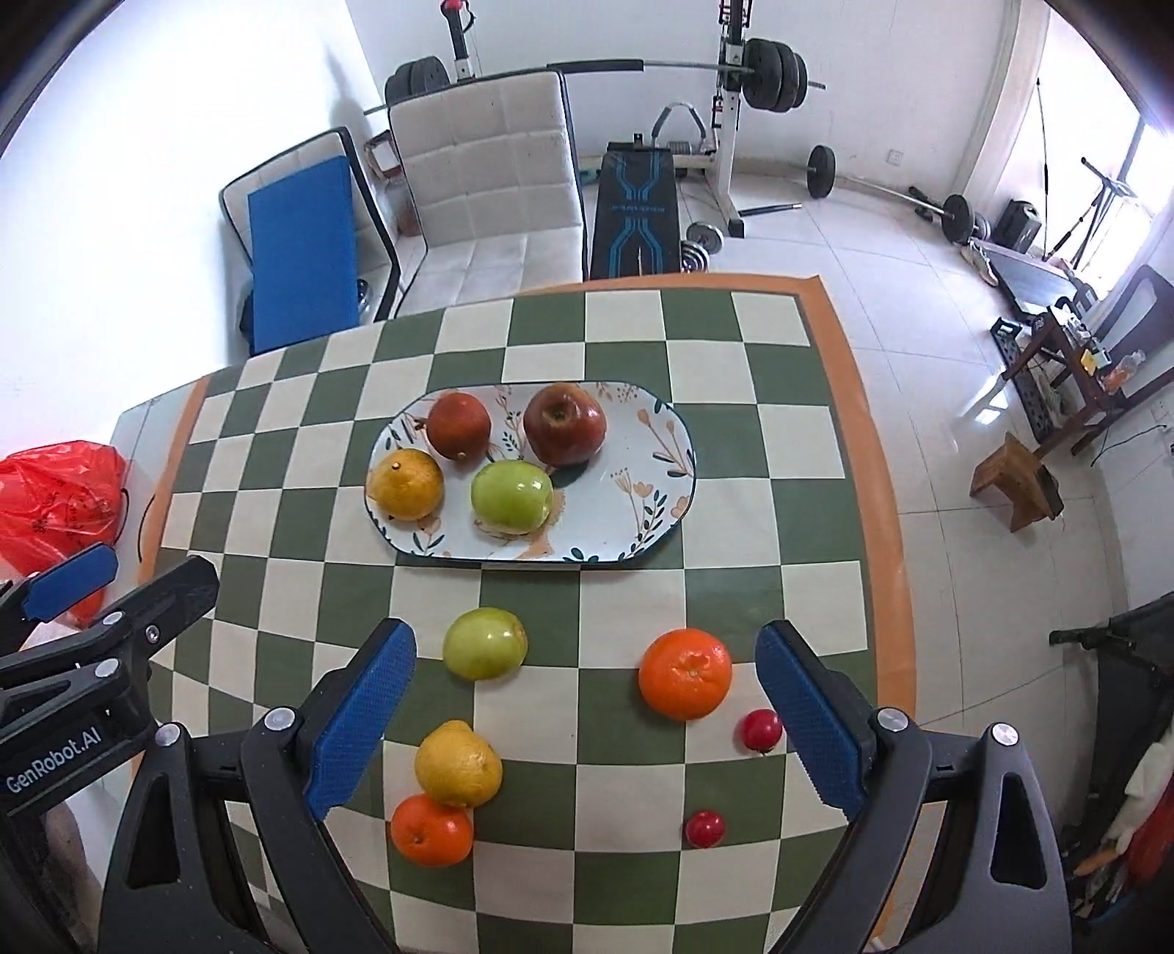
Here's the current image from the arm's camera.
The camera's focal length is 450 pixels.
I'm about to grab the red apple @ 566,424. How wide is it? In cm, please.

6.1 cm.

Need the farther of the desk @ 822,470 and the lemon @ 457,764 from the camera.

The desk.

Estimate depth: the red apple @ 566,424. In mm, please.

324 mm.

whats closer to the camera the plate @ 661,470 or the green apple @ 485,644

The green apple.

